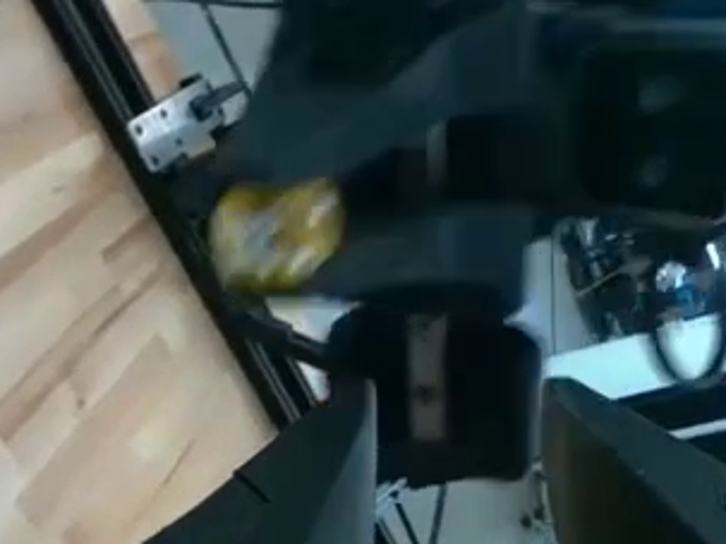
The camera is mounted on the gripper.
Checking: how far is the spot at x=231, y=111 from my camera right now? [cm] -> around 91.1 centimeters
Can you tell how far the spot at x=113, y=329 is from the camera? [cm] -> around 65.1 centimeters
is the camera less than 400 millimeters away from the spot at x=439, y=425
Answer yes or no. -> yes
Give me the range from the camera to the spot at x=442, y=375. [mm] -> around 210 millimeters
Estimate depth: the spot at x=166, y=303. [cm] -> around 73.1 centimeters
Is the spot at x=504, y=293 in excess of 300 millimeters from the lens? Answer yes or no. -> no
